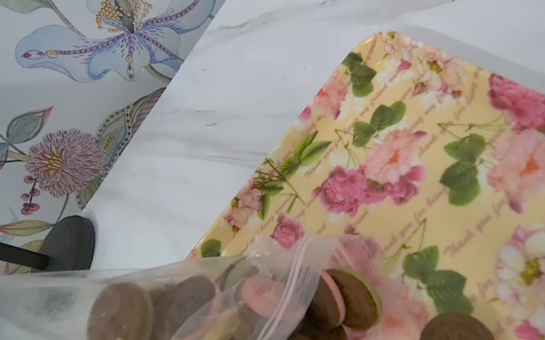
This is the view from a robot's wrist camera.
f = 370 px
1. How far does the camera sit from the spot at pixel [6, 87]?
approximately 41.8 centimeters
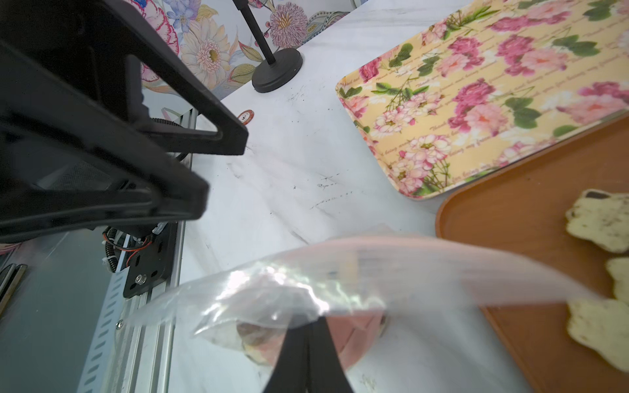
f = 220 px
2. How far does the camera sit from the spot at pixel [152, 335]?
approximately 24.1 centimeters
